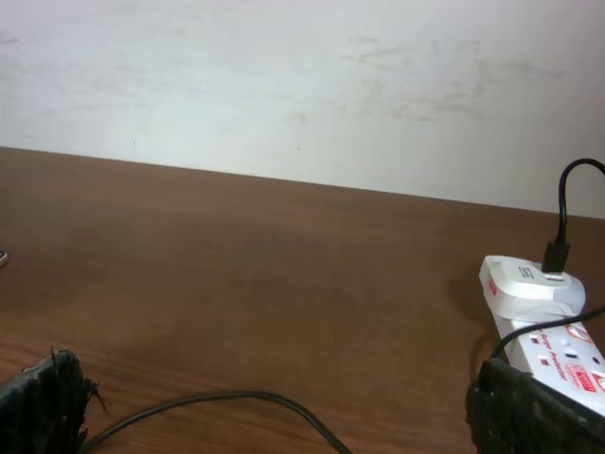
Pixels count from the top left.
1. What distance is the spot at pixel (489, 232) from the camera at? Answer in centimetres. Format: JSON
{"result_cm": 54.5}
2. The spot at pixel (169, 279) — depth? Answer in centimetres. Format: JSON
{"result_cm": 40.3}
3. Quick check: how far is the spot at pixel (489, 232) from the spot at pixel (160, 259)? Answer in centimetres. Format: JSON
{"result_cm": 41.3}
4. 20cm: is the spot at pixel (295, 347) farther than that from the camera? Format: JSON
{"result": true}
